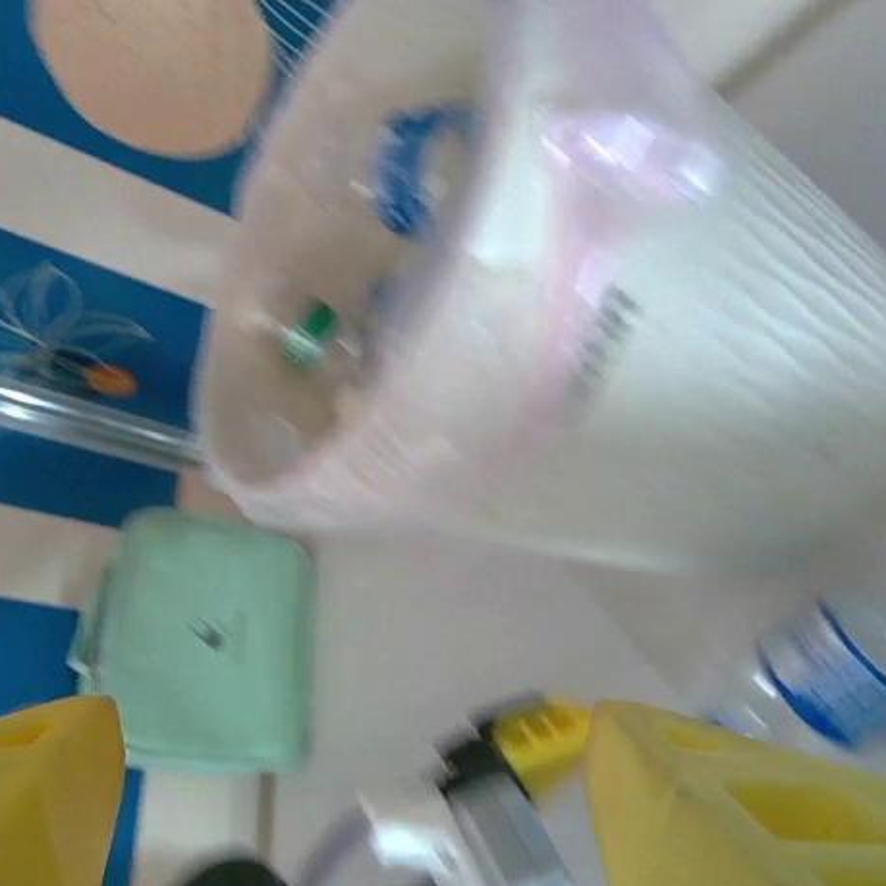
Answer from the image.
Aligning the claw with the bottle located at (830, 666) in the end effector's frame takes 0.209 m right and 0.154 m down.
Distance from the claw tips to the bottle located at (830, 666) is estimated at 0.320 m.
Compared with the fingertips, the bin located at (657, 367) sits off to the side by 0.109 m right.
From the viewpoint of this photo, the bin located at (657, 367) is 0.271 m away.
